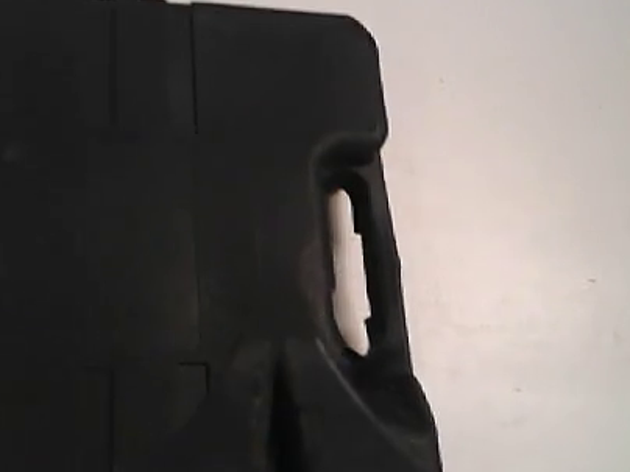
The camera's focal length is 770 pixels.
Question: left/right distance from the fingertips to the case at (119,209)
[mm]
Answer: left by 65 mm

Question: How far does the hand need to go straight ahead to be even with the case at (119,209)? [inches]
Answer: approximately 7.9 in

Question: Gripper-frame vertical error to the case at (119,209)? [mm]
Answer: down by 36 mm

